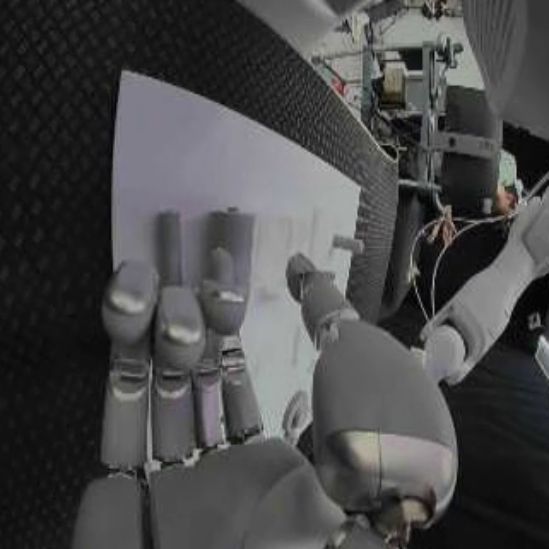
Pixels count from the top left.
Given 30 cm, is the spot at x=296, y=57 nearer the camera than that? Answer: Yes.
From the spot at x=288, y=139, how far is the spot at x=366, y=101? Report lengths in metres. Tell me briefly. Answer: The spot at x=366, y=101 lies at a distance from the spot at x=288, y=139 of about 1.129 m.
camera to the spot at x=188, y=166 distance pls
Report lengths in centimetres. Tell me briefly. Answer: Seen from the camera, the spot at x=188, y=166 lies at a depth of 14.7 cm.
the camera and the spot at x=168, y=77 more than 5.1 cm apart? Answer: Yes.
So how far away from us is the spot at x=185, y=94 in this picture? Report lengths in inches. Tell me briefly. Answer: The spot at x=185, y=94 has a depth from the camera of 5.3 in.
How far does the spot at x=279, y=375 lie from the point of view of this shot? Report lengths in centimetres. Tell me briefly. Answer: The depth of the spot at x=279, y=375 is 28.7 cm.
